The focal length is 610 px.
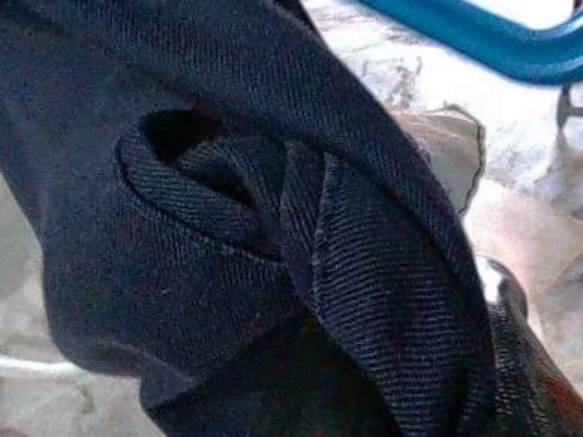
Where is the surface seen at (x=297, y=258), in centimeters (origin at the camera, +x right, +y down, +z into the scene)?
(0.1, 0.4, 6.2)

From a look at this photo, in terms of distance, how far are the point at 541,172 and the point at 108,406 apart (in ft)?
2.91

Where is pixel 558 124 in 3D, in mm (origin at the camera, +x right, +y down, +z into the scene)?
(563, -199, 1237)

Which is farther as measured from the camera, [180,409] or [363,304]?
[180,409]

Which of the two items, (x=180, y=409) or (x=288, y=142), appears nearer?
(x=288, y=142)

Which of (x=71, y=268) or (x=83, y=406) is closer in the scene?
(x=71, y=268)

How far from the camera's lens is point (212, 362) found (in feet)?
0.28

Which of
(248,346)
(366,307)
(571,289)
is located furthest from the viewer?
(571,289)

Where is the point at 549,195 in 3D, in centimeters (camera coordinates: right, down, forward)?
(48.3, -4.4, 109.7)

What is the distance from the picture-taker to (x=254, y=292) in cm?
7.6

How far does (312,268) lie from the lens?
61 mm

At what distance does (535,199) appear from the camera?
3.591ft

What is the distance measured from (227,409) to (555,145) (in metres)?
1.25

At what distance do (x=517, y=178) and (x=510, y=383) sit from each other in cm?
117.5

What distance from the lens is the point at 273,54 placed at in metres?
0.07

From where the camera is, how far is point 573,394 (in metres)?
0.06

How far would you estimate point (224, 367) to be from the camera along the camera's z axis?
84 millimetres

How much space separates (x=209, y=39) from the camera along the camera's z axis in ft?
0.25

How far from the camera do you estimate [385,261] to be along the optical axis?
0.06 meters

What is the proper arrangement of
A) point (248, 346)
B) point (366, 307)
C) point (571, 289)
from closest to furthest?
point (366, 307) → point (248, 346) → point (571, 289)

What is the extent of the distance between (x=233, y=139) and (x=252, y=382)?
0.03 metres

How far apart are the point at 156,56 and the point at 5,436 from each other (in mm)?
1121

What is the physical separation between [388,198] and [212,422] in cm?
5.0
